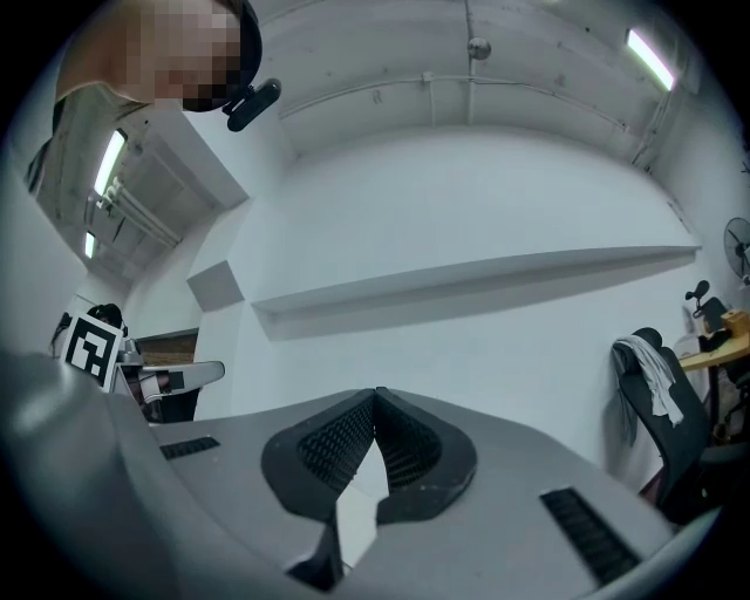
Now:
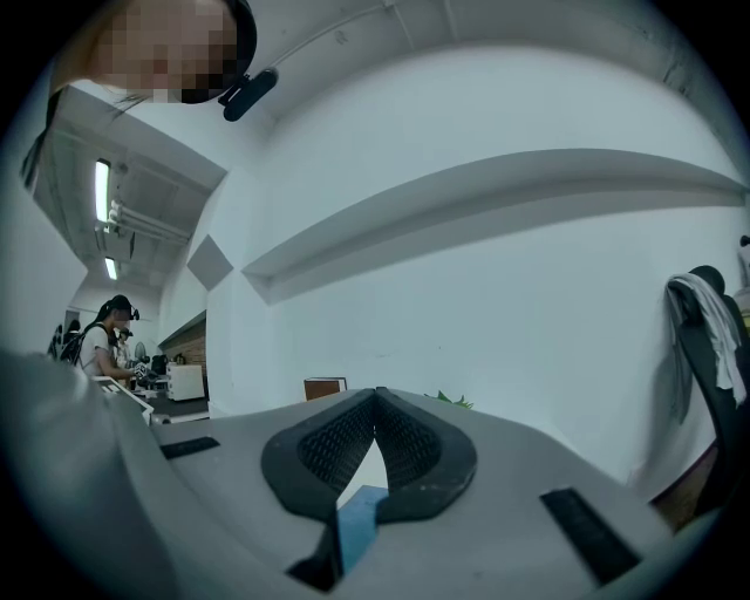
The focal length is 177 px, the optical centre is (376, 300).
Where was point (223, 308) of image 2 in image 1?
[223, 335]
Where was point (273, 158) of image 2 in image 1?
[294, 197]
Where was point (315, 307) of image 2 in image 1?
[325, 353]
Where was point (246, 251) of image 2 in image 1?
[260, 286]
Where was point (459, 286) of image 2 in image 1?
[453, 349]
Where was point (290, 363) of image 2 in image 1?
[290, 402]
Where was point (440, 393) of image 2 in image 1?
hidden
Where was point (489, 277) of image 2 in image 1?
[475, 344]
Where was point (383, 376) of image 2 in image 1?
hidden
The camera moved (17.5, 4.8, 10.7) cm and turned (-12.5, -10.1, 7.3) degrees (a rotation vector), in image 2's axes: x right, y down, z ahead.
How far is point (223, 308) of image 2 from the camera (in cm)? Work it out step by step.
Same point in image 1: (223, 335)
Lens distortion: too large to triangulate
Depth ≈ 67.0 cm
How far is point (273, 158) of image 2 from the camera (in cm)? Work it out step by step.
Same point in image 1: (294, 197)
Lens distortion: too large to triangulate
Depth ≈ 83.4 cm
